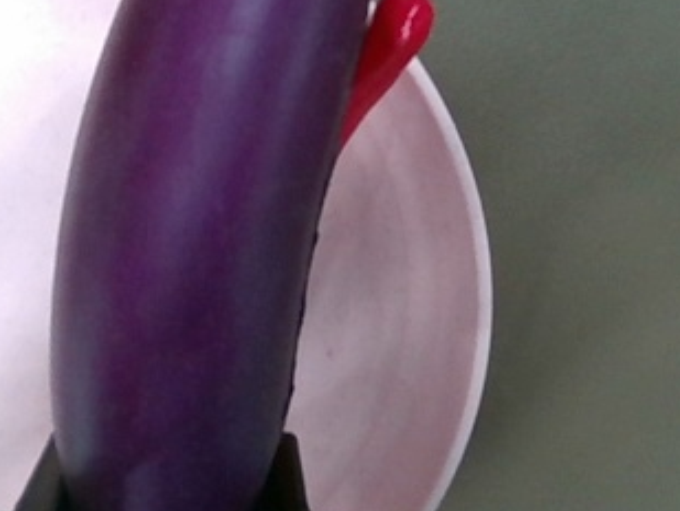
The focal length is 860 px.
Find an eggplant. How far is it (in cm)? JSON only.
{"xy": [221, 93], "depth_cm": 10.5}
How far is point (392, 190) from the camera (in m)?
0.19
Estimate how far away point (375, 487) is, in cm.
19.5
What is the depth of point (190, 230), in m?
0.11
